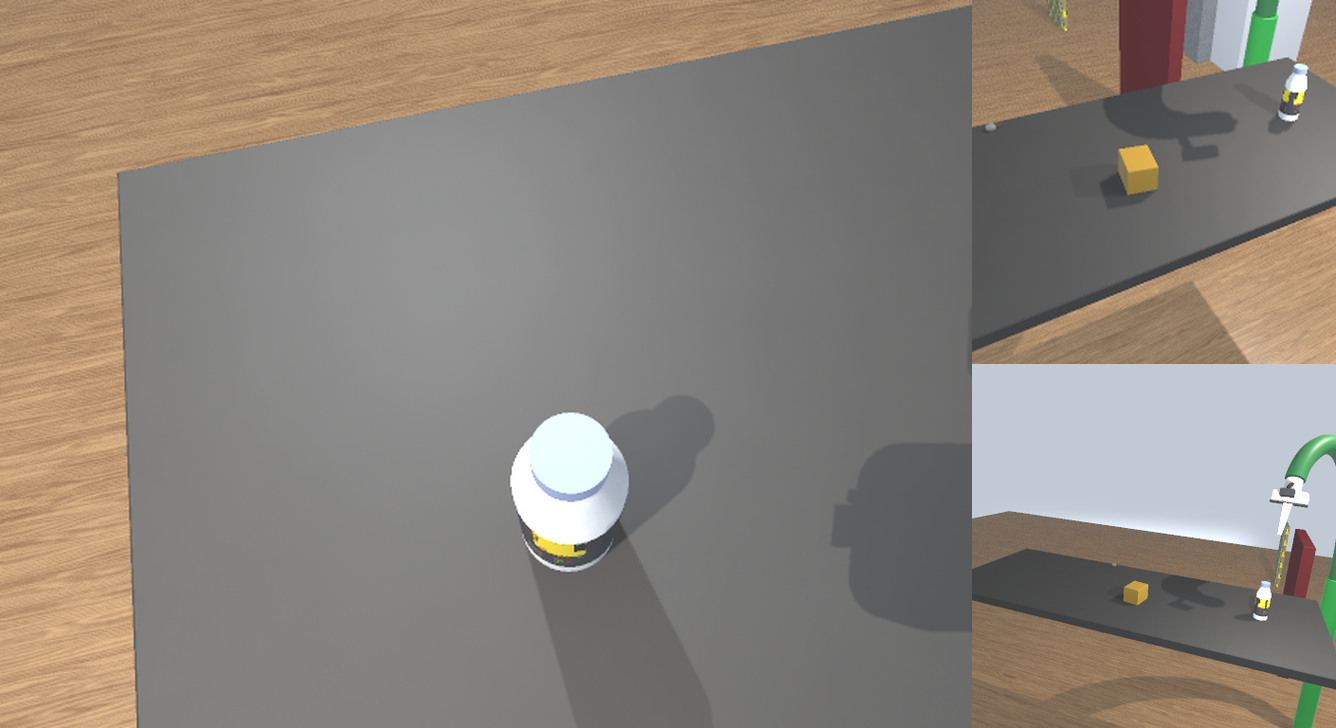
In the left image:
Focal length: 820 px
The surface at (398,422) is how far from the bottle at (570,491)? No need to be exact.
17 cm.
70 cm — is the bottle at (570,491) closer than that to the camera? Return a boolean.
True
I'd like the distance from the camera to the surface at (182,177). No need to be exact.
51 cm.
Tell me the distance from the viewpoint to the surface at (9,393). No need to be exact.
144 cm.
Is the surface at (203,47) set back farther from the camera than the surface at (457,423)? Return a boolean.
True
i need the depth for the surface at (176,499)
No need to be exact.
43 cm.
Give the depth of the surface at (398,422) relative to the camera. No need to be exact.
44 cm.
